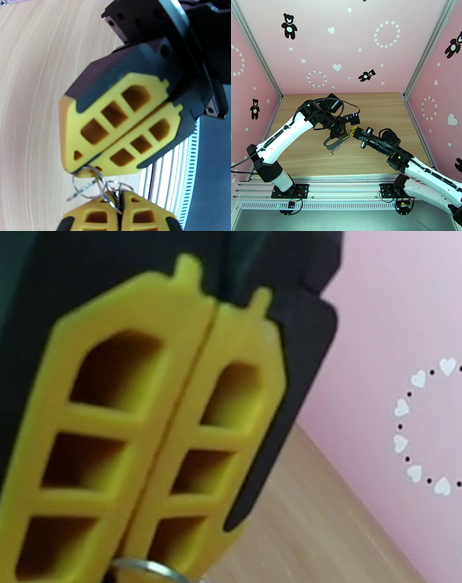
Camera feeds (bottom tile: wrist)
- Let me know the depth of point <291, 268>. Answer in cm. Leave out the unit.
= 7.5
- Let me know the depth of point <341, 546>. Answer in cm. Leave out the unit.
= 65.3
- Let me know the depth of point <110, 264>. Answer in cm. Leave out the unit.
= 5.6
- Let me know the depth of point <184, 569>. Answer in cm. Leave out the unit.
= 8.7
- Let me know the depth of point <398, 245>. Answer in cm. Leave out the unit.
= 76.8
